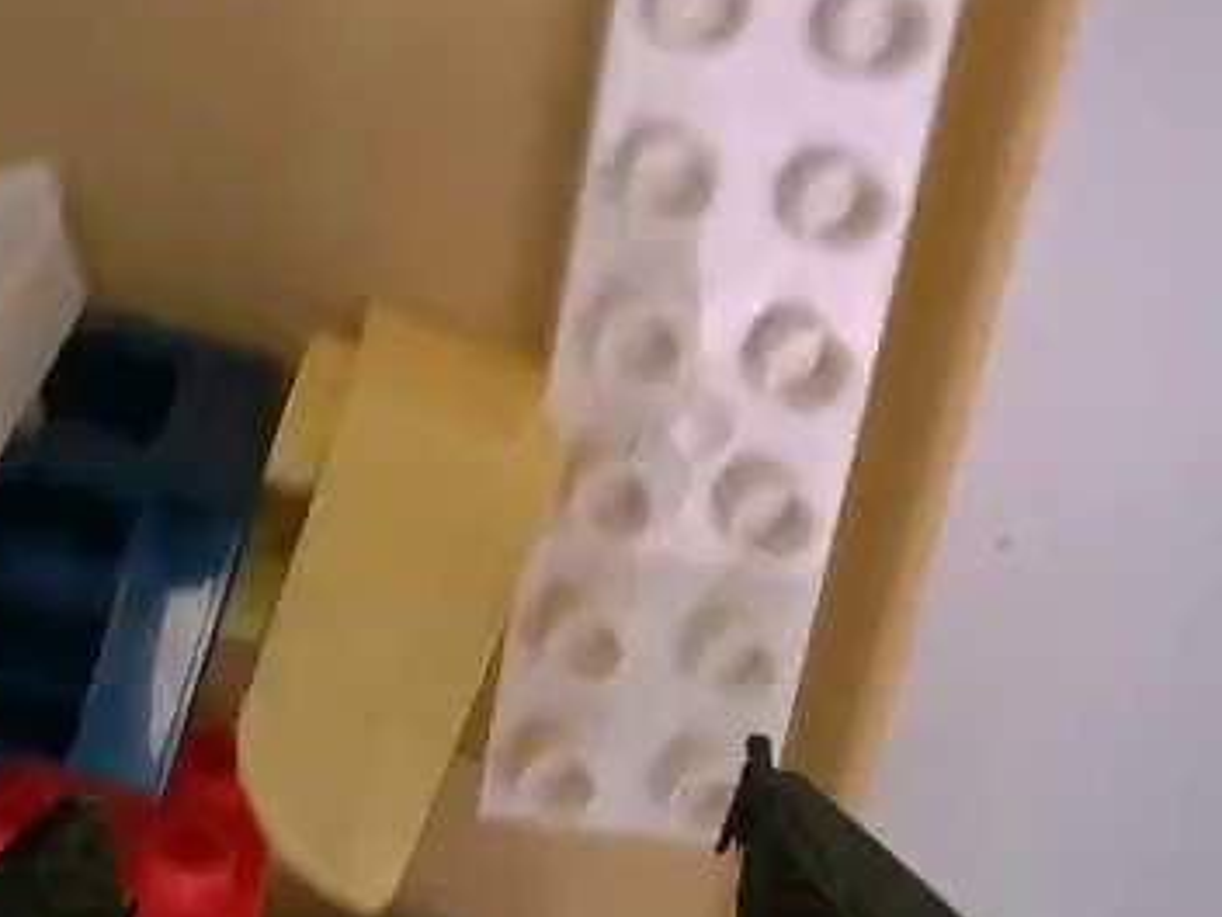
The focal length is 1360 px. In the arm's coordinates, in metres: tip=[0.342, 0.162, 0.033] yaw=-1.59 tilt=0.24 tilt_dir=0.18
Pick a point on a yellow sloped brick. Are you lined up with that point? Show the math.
Yellow sloped brick: pixel (394, 620)
Where the gripper would land: (443, 675)
Error right in the picture: about -0.004 m
Error up in the picture: about 0.006 m
Picture right, in the arm's axes = (cos(yaw), sin(yaw)) = (cos(-1.59), sin(-1.59)) = (-0.019, -1.000)
Picture up, in the arm's axes = (-sin(yaw), cos(yaw)) = (1.000, -0.019)
Move = error right * picture right + error up * picture up = -0.004 * (-0.019, -1.000) + 0.006 * (1.000, -0.019) = (0.006, 0.004) m
Target = tip + move = (0.342, 0.162) + (0.006, 0.004) = (0.348, 0.166) m
Distance to move = sqrt(0.006^2 + 0.004^2) = 0.007 m
Lined up (within 0.02 m)? 0.007 < 0.02, so yes
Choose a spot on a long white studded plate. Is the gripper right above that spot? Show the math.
Long white studded plate: pixel (730, 369)
Where the gripper would land: (443, 675)
Error right in the picture: about 0.028 m
Error up in the picture: about 0.025 m
Picture right, in the arm's axes = (cos(yaw), sin(yaw)) = (cos(-1.59), sin(-1.59)) = (-0.019, -1.000)
Picture up, in the arm's axes = (-sin(yaw), cos(yaw)) = (1.000, -0.019)
Move = error right * picture right + error up * picture up = 0.028 * (-0.019, -1.000) + 0.025 * (1.000, -0.019) = (0.024, -0.028) m
Target = tip + move = (0.342, 0.162) + (0.024, -0.028) = (0.366, 0.134) m
Distance to move = sqrt(0.024^2 + (-0.028)^2) = 0.037 m
Lined up (within 0.02 m)? 0.037 >= 0.02, so no
